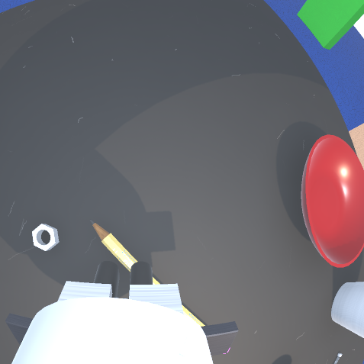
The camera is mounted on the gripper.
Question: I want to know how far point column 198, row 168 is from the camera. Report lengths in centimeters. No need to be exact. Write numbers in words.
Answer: sixteen centimetres

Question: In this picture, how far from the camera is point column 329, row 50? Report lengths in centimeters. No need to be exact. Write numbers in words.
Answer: one hundred fifty-seven centimetres

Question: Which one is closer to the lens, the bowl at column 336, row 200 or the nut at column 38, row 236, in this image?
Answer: the nut

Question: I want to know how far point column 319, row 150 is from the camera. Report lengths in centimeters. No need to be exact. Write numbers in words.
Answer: eighteen centimetres

